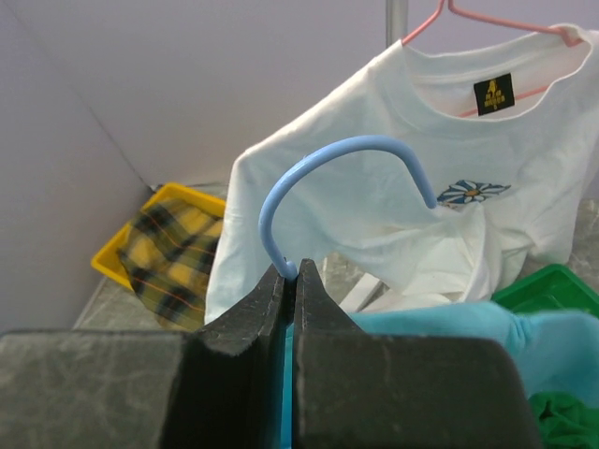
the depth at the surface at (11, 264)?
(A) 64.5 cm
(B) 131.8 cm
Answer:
(A)
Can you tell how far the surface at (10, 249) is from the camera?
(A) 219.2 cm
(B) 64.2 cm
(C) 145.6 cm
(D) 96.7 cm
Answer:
(B)
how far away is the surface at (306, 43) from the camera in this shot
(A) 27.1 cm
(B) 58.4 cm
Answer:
(B)
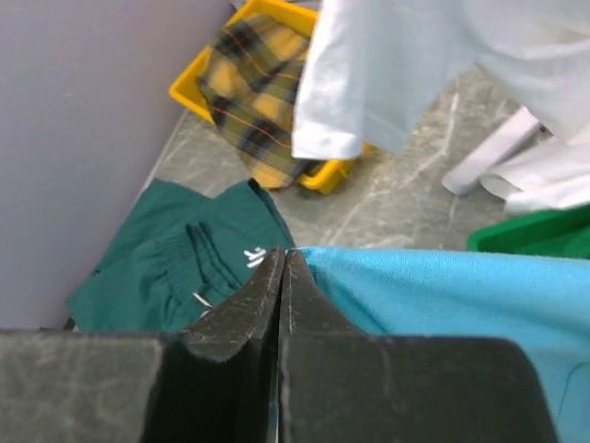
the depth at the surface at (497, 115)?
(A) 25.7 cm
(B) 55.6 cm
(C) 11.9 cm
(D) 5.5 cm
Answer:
(B)
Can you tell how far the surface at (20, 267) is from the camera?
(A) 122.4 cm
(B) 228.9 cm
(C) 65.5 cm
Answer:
(C)
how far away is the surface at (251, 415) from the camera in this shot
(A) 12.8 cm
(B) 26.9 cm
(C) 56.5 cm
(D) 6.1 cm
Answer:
(D)
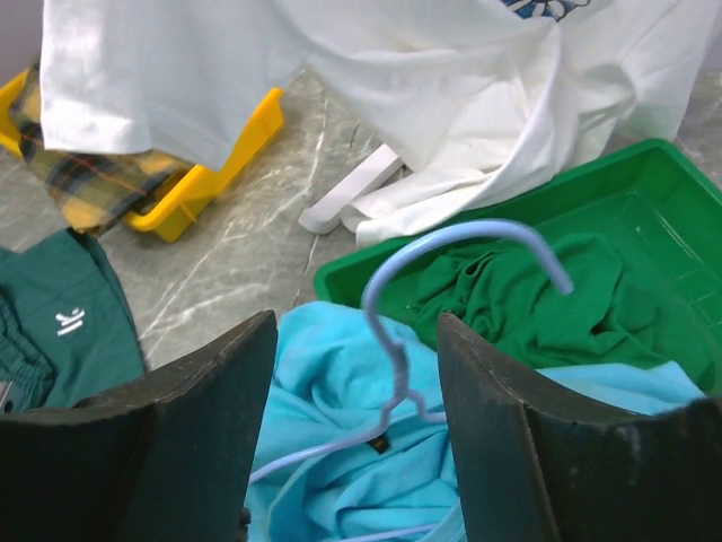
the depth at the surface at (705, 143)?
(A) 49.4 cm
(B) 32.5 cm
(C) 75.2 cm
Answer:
(A)
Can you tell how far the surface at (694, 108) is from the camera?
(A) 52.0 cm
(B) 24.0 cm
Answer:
(A)
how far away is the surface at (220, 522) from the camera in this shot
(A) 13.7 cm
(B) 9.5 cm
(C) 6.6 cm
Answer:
(B)
